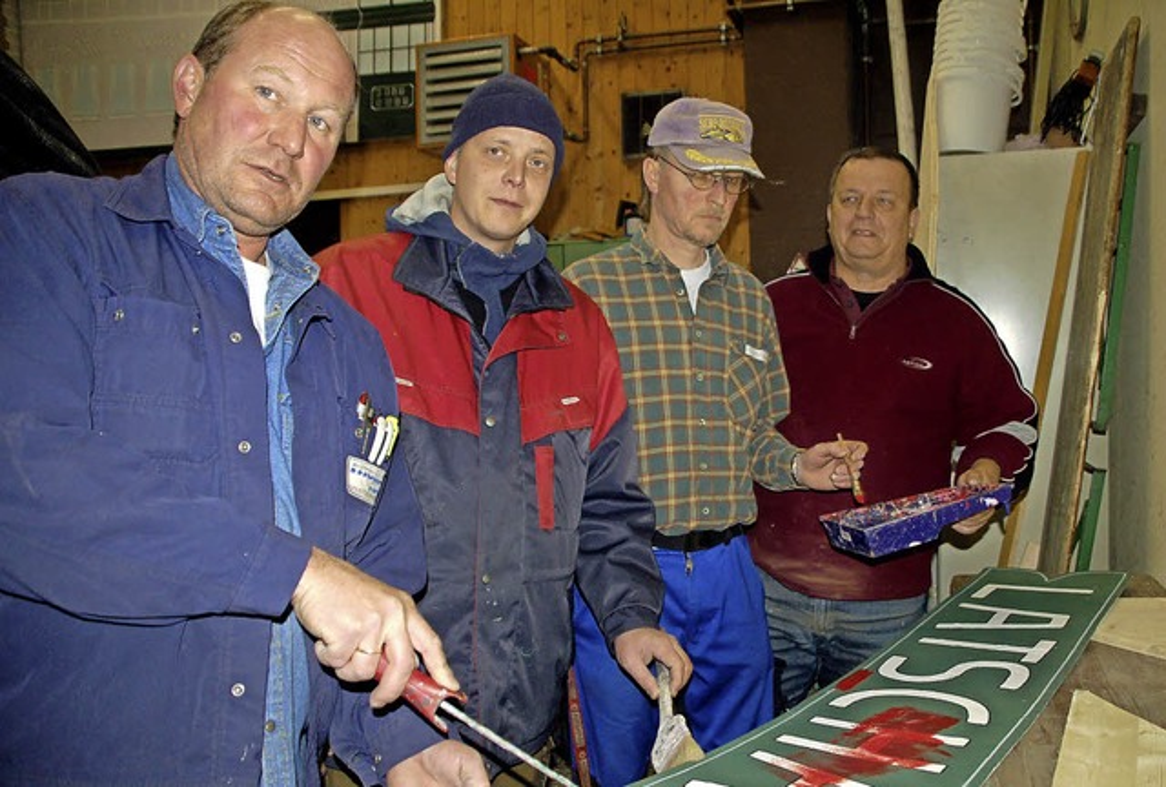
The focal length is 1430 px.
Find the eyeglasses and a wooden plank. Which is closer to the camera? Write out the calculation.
Eyeglasses: at (713, 179), depth ≈ 244.1 cm
Wooden plank: at (1092, 301), depth ≈ 269.6 cm
Depths: 244.1 < 269.6
Closer to the camera: eyeglasses
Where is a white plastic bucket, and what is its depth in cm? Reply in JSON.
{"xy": [971, 112], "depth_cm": 311.7}
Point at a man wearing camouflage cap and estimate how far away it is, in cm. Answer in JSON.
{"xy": [696, 438], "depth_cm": 235.7}
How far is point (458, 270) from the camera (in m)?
2.080
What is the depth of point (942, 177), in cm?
308.4
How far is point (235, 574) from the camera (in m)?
1.479
